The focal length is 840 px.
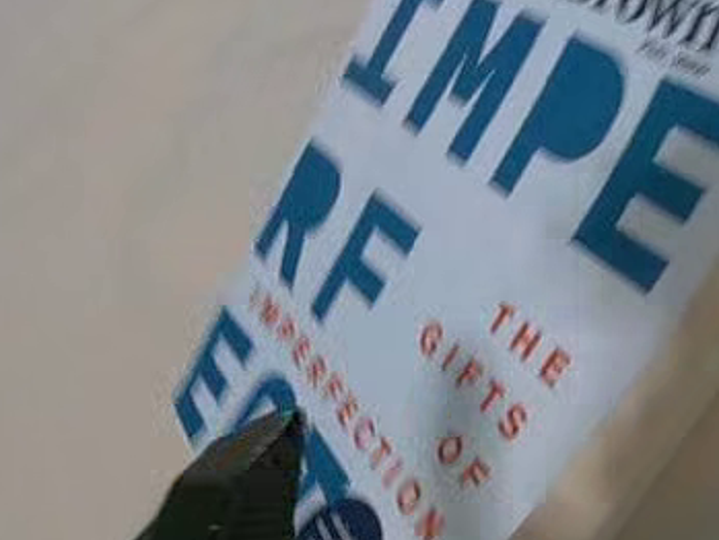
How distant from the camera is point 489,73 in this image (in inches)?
9.36

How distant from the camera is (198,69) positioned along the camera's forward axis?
33.5 centimetres

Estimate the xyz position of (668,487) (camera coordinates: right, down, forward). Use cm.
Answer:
(7.4, 5.2, 18.8)

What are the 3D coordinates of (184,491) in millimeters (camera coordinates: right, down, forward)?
(-17, 22, 85)

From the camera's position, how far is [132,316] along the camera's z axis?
0.32 m

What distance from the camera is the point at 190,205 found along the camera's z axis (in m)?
0.32

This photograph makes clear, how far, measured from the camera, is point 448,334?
221mm

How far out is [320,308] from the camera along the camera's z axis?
0.843 feet

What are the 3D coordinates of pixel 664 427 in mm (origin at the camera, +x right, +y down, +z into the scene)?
(73, 38, 191)

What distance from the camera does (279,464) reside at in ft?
0.33

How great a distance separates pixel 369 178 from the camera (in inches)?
10.24

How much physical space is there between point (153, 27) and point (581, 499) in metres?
0.26

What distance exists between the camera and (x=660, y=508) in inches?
7.42
